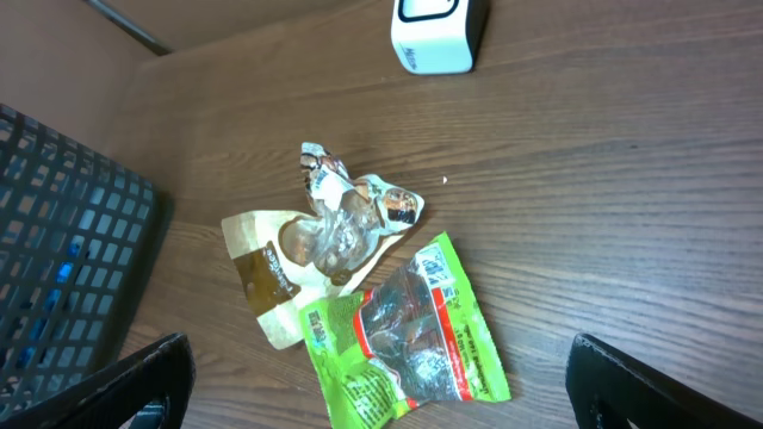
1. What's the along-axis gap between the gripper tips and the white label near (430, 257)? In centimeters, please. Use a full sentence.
Moving straight along its axis, the tool tip reaches the level of the white label near (430, 257) after 23.1 cm.
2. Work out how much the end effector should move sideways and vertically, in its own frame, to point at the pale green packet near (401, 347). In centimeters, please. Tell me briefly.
Move the gripper 1.8 cm right and 16.7 cm down.
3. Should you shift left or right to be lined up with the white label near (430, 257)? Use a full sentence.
From the hand's current position, the white label near (430, 257) is to the right.
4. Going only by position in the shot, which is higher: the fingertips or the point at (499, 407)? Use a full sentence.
In the shot, the fingertips appear higher than the point at (499, 407).
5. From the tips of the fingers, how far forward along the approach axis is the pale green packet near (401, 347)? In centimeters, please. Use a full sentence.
Along where the gripper points, the separation between its tips and the pale green packet near (401, 347) is 17.7 cm.
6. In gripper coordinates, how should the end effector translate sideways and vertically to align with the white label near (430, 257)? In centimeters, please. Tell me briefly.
You'd move 4.6 cm right and 11.2 cm down.
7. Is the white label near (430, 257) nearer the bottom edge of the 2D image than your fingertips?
No.
